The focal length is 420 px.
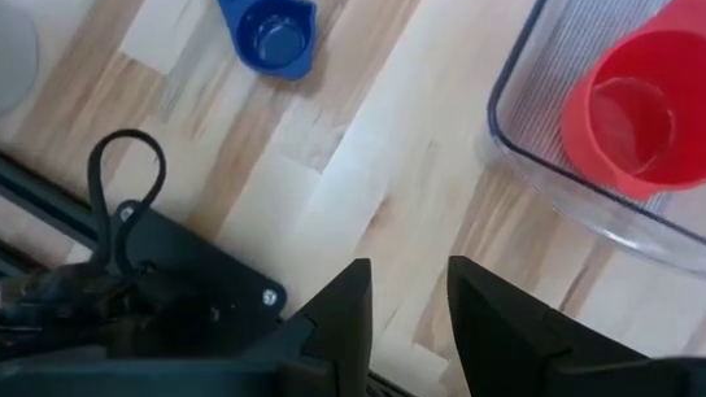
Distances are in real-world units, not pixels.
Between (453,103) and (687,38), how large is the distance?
12.7 centimetres

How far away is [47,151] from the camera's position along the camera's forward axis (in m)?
0.309

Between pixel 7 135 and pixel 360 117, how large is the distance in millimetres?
258

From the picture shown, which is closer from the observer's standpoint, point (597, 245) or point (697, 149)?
point (697, 149)

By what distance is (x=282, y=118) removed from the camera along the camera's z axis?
0.954 feet

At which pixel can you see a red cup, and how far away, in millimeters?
(658,113), 249 millimeters

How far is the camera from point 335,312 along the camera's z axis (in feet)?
0.240

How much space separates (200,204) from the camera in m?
0.295

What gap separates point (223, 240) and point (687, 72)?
29.7cm

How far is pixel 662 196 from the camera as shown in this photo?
0.851ft

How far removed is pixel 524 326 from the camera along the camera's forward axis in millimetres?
66

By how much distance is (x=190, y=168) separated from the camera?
11.68 inches

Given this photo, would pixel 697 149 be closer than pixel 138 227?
Yes

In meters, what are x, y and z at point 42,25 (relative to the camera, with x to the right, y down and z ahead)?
(-0.227, -0.126, 0.314)

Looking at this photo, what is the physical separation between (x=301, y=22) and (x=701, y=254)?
0.298 metres

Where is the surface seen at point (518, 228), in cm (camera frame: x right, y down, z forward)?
(10.8, 2.0, 26.9)

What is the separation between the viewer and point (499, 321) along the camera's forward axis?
0.232 ft

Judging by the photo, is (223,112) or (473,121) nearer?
(473,121)
